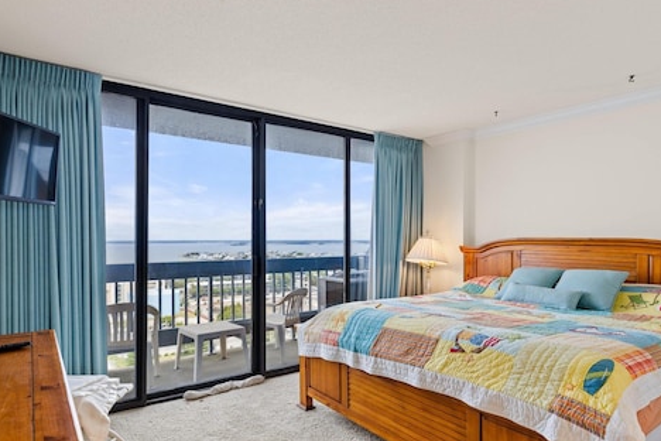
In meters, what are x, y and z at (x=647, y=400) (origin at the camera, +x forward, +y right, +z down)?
(1.78, 1.28, 0.73)

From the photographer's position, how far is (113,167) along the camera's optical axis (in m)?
3.16

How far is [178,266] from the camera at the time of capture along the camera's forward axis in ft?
11.7

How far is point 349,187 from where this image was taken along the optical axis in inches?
180

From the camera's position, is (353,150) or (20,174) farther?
(353,150)

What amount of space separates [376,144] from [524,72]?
1.79m

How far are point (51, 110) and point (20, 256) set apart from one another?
37.8 inches

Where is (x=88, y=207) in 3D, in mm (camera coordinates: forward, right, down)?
(2884, -1654, -89)

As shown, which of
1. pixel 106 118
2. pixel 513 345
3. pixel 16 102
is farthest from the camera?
pixel 106 118

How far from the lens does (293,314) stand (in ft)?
14.0

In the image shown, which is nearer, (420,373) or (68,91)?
(420,373)

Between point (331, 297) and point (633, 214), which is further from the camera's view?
point (331, 297)

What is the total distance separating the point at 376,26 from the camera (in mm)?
2400

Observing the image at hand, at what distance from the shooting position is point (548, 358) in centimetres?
188

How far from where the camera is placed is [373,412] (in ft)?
8.47

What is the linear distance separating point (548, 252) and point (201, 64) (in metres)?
3.25

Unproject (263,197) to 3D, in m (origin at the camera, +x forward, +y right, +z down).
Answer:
(3.90, -0.61, -0.20)

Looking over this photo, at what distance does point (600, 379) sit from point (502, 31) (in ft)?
6.01

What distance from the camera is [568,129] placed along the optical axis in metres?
3.99

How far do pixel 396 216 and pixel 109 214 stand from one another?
113 inches

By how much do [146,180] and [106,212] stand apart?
37 centimetres

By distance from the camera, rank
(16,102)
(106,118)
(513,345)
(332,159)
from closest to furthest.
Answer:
(513,345), (16,102), (106,118), (332,159)

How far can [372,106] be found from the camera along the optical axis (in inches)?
150
